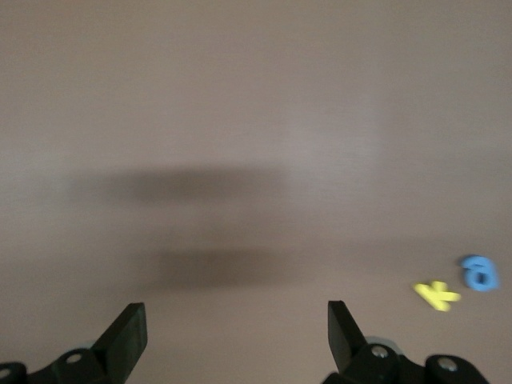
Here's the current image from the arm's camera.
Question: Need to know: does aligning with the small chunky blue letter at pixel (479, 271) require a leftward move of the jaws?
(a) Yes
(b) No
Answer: b

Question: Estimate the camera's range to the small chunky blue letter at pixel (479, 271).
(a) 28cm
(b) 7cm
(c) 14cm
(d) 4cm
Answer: a

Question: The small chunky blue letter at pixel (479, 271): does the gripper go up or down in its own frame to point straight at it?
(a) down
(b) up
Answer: a

